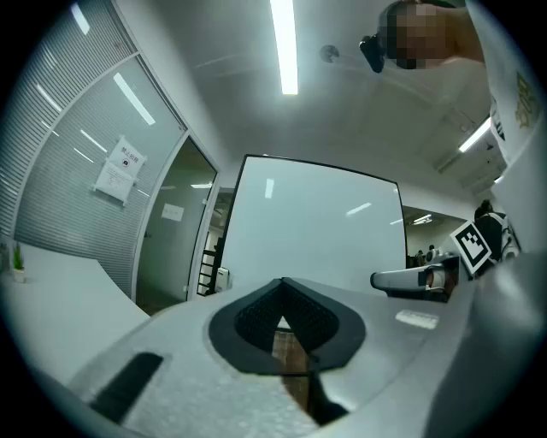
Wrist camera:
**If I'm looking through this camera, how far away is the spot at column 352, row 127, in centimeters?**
~175.1 cm

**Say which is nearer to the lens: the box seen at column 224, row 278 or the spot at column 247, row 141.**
The box seen at column 224, row 278

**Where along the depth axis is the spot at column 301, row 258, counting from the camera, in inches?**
~25.1 in

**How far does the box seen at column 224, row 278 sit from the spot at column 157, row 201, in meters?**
~1.313 m

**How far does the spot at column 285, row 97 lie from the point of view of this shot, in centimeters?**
~158.8 cm

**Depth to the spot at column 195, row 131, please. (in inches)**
~55.0 in

